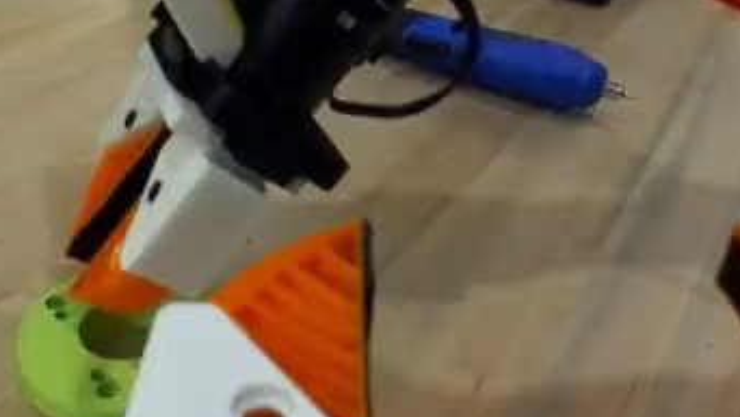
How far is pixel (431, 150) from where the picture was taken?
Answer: 54.1 centimetres
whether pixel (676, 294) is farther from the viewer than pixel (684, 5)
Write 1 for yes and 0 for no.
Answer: 0
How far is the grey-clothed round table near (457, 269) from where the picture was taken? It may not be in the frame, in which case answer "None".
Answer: None
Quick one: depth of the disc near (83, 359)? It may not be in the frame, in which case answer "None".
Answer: 33.2 centimetres
